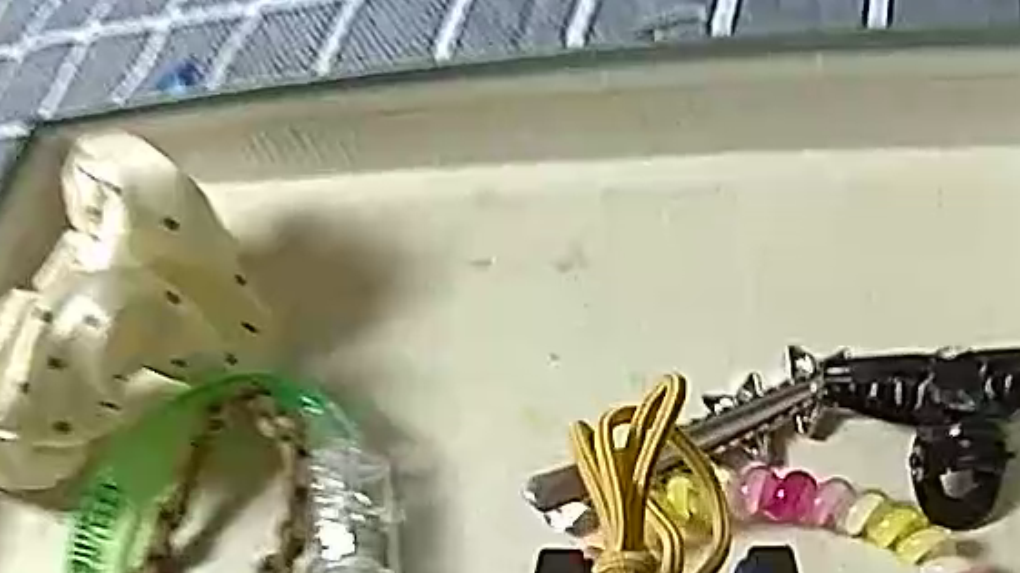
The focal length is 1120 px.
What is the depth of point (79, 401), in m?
0.205
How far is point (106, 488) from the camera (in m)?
0.220
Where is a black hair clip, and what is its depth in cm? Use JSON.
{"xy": [962, 399], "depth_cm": 18.7}
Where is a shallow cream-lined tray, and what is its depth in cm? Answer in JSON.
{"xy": [488, 251], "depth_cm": 24.9}
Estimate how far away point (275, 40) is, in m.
0.323
